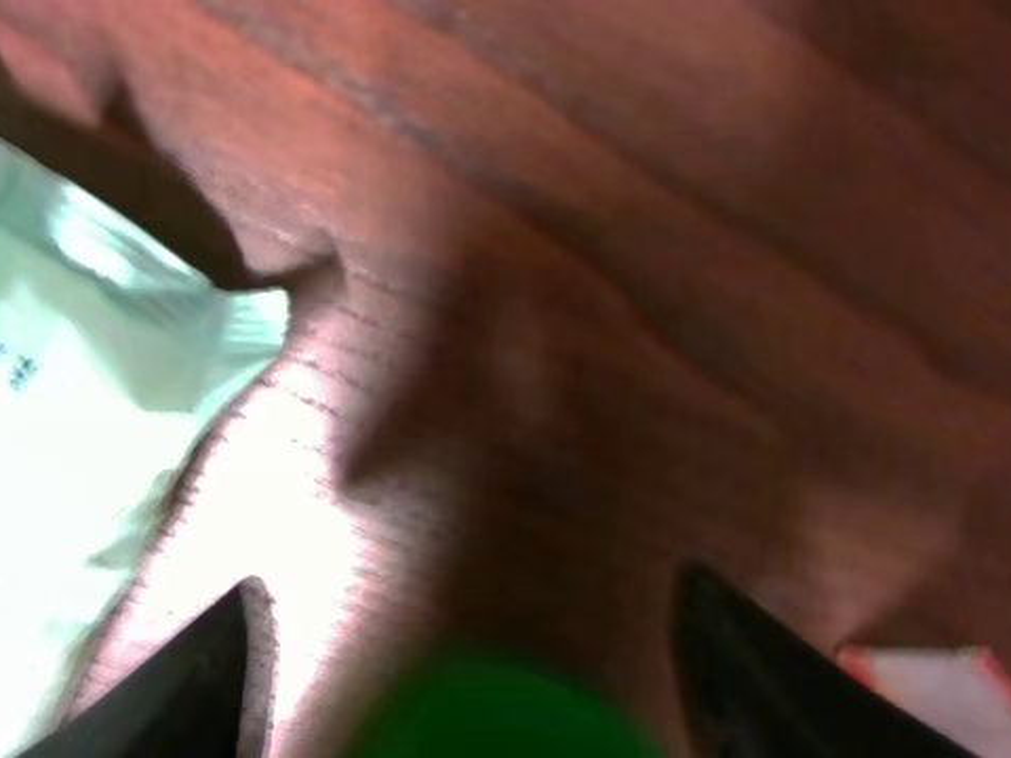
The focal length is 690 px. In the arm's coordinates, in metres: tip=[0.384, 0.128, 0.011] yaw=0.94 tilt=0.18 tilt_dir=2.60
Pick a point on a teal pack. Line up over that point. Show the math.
Teal pack: pixel (24, 356)
Going straight down, the gripper lands at: (460, 552)
Gap right in the image ≈ -0.052 m
Gap up in the image ≈ 0.039 m
Image right, in the arm's axes = (cos(yaw), sin(yaw)) = (cos(0.94), sin(0.94)) = (0.590, 0.808)
Image up, in the arm's axes = (-sin(yaw), cos(yaw)) = (-0.808, 0.590)
Move = gap right × image right + gap up × image up = -0.052 × (0.590, 0.808) + 0.039 × (-0.808, 0.590) = (-0.062, -0.019) m
Target = tip + move = (0.384, 0.128) + (-0.062, -0.019) = (0.322, 0.109) m
Length of the move = √((-0.062)² + (-0.019)²) = 0.065 m
Already lined up (within 0.02 m)? 0.065 ≥ 0.02, so no
